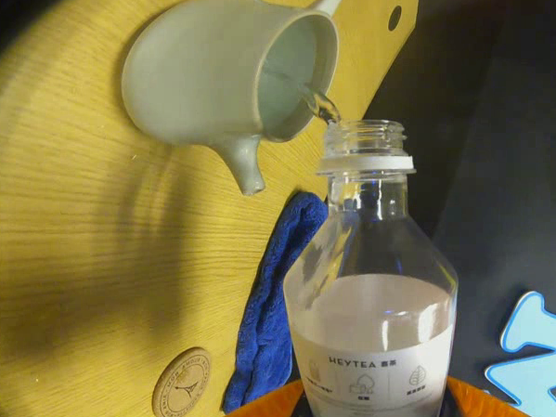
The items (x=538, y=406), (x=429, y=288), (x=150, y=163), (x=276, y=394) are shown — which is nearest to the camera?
(x=429, y=288)

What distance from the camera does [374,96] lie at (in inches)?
18.30

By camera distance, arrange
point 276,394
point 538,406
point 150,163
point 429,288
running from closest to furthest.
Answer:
point 429,288 → point 276,394 → point 150,163 → point 538,406

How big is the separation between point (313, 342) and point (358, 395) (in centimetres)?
2.7

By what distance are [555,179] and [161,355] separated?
579 mm

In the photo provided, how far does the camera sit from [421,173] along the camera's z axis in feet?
1.320

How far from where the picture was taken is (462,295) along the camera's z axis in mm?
348

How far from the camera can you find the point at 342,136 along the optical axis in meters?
0.097

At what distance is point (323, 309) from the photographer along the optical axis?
0.083 m

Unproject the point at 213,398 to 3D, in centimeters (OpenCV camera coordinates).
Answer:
(-11.4, 27.6, 32.0)

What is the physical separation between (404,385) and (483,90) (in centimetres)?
53.1

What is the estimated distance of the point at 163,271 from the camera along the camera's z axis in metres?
0.206

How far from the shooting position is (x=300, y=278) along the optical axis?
95 millimetres

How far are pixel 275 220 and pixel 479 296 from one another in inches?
12.54

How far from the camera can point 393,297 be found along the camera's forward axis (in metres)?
0.077

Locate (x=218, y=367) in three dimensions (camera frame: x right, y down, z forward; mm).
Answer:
(-90, 213, 317)

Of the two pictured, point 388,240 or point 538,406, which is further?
point 538,406

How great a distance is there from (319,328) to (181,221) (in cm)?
15.5

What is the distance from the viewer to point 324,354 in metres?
0.082

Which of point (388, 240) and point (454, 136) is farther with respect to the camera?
point (454, 136)

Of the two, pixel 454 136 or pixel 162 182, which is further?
pixel 454 136

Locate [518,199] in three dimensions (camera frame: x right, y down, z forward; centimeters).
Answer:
(34.9, -3.0, 33.3)
